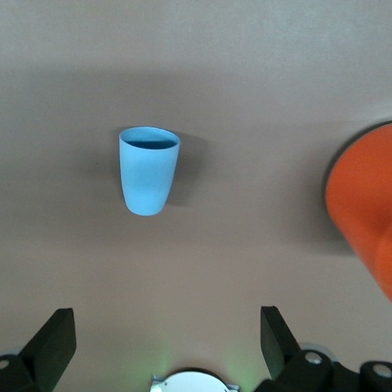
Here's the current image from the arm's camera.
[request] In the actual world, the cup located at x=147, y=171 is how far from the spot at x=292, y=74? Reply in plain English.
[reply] They're about 21.6 centimetres apart.
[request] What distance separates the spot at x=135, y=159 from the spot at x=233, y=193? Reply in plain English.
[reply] Close to 15.6 centimetres.
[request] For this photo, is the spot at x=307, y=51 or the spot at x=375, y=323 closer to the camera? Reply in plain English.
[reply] The spot at x=307, y=51, I think.
